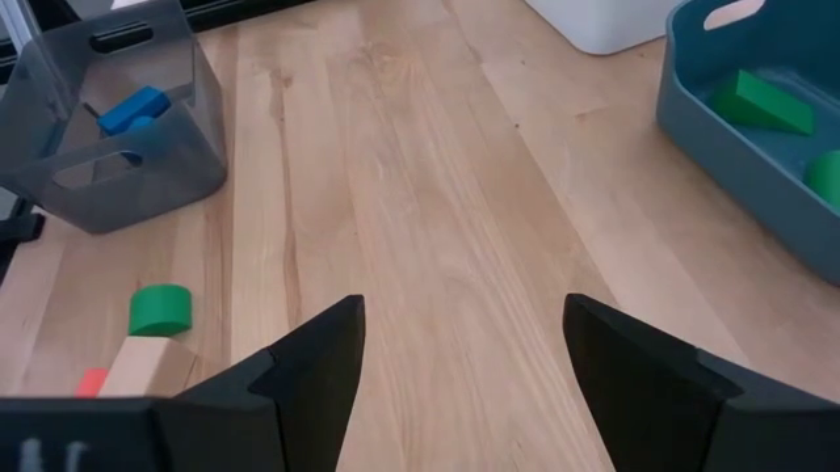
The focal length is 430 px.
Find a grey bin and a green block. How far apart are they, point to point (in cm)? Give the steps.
Grey bin: pixel (106, 181), depth ≈ 29.9 cm
Green block: pixel (751, 102), depth ≈ 28.6 cm
Offset in the image plane ≈ 45.1 cm
Depth offset = 29.9 − 28.6 = 1.3 cm
Distance = √(offset in the image plane² + depth offset²) = √(45.1² + 1.3²) = 45.1 cm
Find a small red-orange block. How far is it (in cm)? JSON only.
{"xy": [95, 375], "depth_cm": 25.0}
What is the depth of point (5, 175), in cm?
27.0
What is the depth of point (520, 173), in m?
0.311
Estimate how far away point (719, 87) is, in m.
0.312
